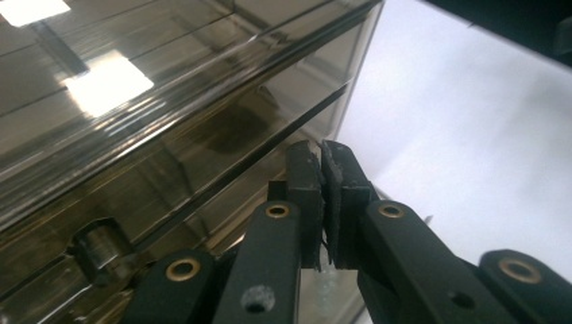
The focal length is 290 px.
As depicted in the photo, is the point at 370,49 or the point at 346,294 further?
the point at 370,49

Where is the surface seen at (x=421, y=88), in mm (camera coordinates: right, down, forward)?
(108, -59, 233)

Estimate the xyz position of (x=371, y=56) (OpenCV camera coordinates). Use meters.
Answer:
(0.074, -0.092, 0.252)

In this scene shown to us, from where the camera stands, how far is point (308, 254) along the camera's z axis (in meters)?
0.082

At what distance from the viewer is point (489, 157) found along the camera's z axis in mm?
197

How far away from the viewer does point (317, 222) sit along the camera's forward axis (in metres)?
0.081

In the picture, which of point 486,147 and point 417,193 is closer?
point 417,193

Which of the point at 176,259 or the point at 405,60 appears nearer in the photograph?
the point at 176,259

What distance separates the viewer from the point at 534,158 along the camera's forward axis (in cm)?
20.0

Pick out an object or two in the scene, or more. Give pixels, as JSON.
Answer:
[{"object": "round knob", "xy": [101, 242]}]

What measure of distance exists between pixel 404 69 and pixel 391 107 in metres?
0.050

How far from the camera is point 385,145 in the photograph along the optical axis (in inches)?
7.71

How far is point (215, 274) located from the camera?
0.198ft

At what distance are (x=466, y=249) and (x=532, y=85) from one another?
0.594 feet

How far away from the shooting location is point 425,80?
0.785 ft

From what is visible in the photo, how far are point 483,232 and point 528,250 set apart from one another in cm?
2.4

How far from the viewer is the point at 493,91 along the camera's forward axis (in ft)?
0.781
